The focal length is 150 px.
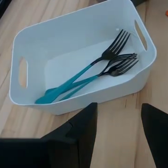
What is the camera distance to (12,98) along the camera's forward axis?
0.669 ft

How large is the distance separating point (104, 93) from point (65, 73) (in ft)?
0.364

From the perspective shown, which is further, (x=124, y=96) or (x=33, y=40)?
(x=33, y=40)

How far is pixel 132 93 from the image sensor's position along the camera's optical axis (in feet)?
0.784

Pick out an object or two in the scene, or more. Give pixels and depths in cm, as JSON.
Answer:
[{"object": "white tray", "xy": [80, 61], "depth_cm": 29.8}]

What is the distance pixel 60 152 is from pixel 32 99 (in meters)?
0.212

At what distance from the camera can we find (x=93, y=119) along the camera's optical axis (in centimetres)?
8.5

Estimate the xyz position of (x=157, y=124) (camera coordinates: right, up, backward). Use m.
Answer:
(0.039, -0.021, -0.074)

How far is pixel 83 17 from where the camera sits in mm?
255

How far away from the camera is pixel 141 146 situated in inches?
7.92

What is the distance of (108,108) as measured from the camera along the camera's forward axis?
0.242m

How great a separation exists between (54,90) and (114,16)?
162 mm

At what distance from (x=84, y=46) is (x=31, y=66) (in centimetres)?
10.5

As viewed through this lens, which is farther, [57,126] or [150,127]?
[57,126]

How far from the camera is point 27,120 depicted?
279 mm

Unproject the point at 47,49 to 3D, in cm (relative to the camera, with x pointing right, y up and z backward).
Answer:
(-6.8, 6.7, -30.5)

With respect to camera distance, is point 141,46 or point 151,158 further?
point 141,46

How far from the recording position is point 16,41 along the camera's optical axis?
25.9 centimetres
